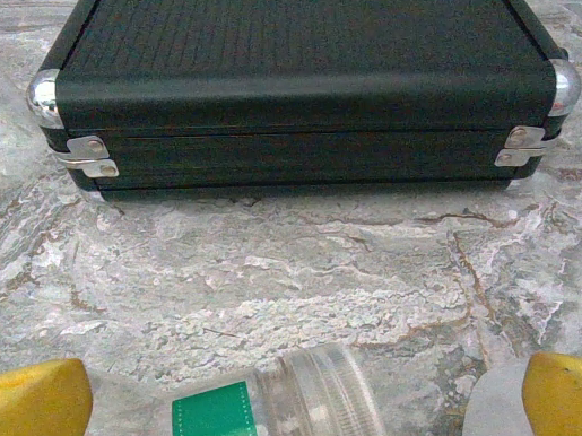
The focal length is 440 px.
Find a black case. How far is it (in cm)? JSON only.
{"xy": [209, 63], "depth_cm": 16.5}
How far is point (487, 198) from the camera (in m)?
0.208
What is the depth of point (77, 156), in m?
0.169
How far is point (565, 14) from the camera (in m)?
0.319
